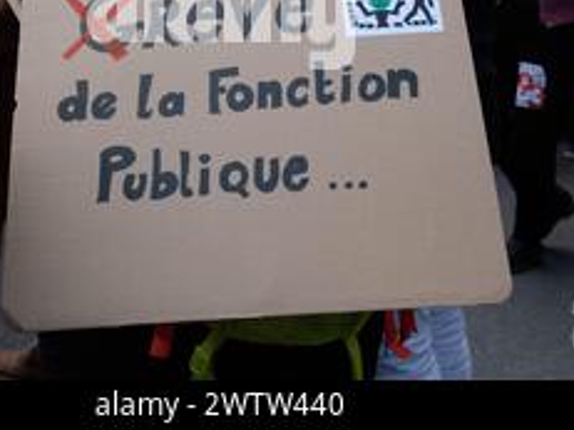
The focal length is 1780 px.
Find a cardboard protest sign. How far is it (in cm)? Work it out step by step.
Pixel: (247, 125)
Endpoints: (13, 150), (475, 95)
Span in pixels = √((475 − 13)² + (150 − 95)²) = 465 px
Actual span ≈ 64.1 cm
Depth = focal length × actual span / span in pixels = 1780 × 64.1 / 465 = 245.4 cm
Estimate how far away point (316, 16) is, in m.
2.50
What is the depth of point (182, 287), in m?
2.41
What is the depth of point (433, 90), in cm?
247.9
